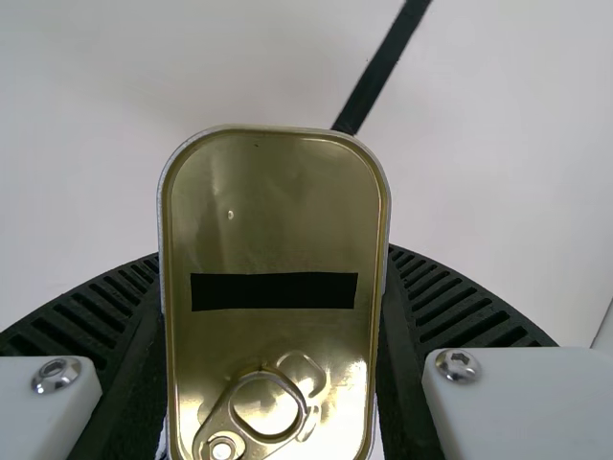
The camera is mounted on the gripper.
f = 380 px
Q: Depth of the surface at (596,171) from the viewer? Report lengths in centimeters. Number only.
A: 35.1
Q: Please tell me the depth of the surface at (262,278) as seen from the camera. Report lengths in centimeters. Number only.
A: 9.3
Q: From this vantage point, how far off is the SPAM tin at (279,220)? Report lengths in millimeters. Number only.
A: 92
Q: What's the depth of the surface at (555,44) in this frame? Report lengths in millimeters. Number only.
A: 334
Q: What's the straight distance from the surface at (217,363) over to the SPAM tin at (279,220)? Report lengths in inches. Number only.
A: 1.5
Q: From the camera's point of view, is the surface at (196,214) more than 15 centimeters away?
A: No
